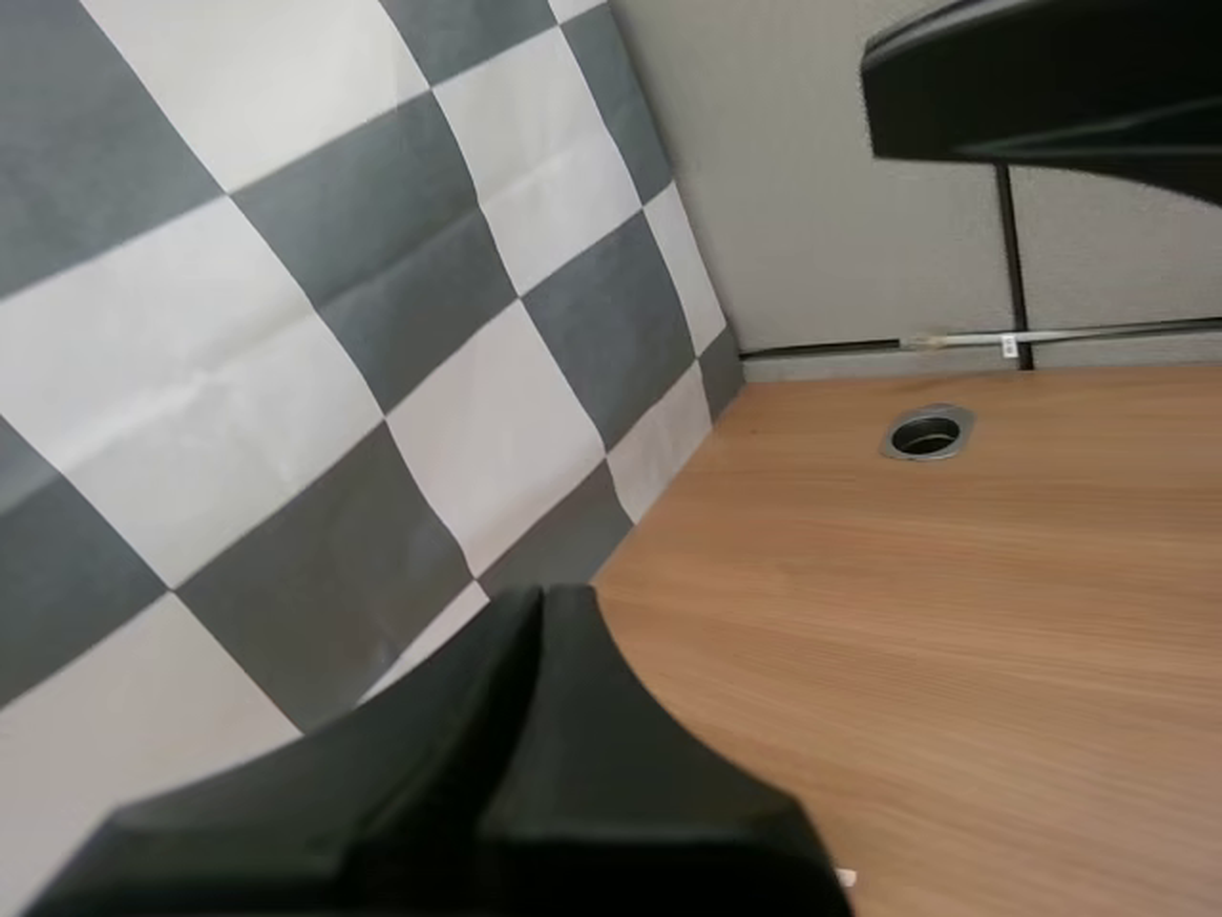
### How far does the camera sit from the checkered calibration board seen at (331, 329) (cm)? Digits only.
45.1

